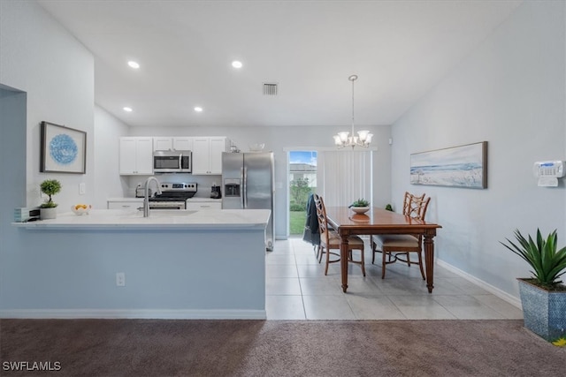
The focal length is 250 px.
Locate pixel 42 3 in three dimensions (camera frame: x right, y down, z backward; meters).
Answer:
(-2.25, -1.73, -2.32)

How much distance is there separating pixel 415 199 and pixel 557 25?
237cm

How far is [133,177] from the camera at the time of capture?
5.09 metres

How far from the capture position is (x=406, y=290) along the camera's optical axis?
2.77 metres

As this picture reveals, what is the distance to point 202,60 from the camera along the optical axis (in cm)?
318

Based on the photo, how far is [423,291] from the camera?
2732mm

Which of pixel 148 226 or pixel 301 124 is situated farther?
pixel 301 124

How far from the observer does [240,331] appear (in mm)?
2008

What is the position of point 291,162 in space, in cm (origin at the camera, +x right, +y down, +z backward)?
(18, -57, -537)

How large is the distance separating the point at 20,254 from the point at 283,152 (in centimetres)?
402

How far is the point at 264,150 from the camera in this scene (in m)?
5.17

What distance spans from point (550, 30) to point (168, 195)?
548 centimetres

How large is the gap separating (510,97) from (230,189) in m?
3.85

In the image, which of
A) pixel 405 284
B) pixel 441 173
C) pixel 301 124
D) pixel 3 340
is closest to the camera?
pixel 3 340

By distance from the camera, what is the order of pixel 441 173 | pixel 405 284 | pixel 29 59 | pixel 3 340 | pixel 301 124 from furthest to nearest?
pixel 301 124 > pixel 441 173 > pixel 405 284 > pixel 29 59 > pixel 3 340

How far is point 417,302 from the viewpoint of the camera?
2490mm

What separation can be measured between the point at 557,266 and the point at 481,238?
1.06 metres

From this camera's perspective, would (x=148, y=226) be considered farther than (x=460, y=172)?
No

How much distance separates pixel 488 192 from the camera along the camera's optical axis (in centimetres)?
277

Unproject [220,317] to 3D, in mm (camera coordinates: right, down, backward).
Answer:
(-543, 1125, -2168)

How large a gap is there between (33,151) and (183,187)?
272 cm

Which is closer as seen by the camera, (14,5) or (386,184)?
(14,5)

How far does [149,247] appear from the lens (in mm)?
2166
